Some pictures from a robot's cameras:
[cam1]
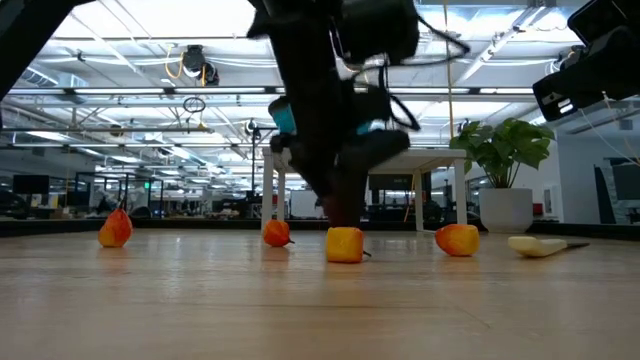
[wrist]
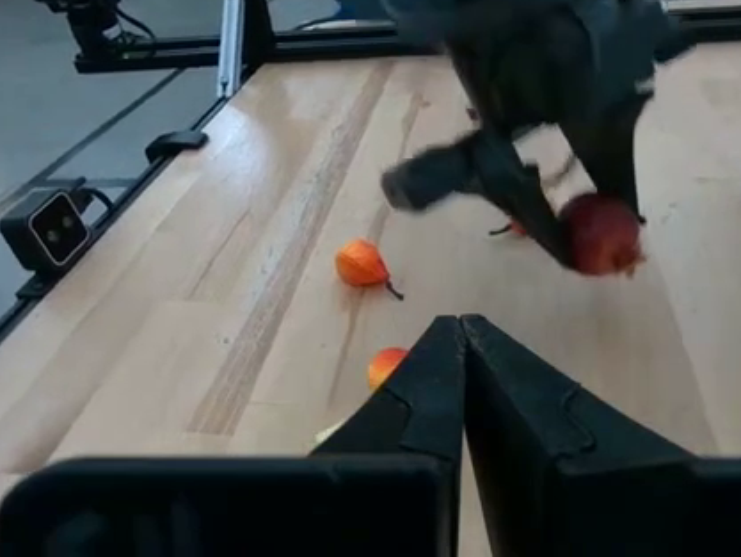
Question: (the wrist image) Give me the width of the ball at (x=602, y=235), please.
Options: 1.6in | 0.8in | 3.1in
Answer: 1.6in

